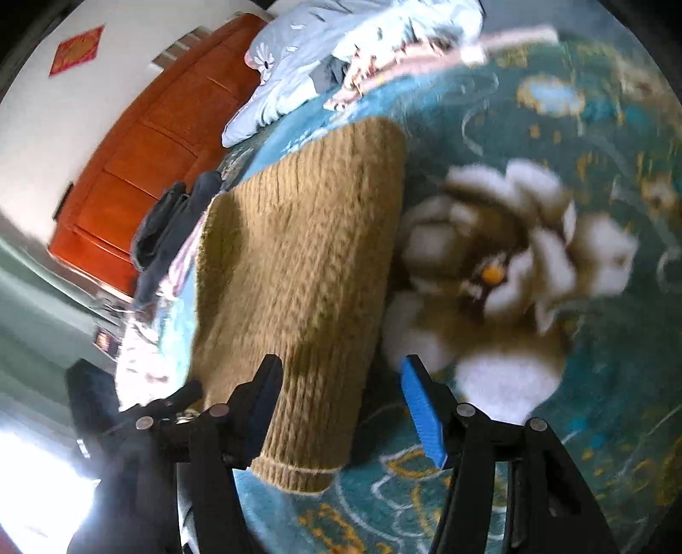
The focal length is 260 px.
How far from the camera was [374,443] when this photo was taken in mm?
129

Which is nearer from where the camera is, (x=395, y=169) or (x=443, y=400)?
(x=443, y=400)

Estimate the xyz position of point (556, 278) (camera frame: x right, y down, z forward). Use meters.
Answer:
(0.110, -0.007, 0.099)

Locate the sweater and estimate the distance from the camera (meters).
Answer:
(299, 273), 0.154 meters

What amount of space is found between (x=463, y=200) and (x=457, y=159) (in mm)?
46

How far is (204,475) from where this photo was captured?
4.6cm

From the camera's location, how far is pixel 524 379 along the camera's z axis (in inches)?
3.70

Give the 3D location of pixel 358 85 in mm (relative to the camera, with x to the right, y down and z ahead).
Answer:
(33, -362, 353)

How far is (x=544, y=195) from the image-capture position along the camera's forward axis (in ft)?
0.38

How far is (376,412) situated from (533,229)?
0.14 meters

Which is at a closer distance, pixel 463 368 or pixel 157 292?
pixel 463 368

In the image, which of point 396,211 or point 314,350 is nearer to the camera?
point 314,350

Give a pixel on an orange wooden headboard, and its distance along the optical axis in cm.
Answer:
(149, 141), 77.7 cm

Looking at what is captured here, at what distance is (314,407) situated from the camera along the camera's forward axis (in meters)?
0.12

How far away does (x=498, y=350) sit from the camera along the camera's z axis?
0.355ft

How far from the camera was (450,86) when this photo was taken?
0.21 meters

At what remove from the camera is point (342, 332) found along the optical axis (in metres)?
0.13

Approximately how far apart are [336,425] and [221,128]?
133.9 cm

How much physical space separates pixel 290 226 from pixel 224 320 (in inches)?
3.67
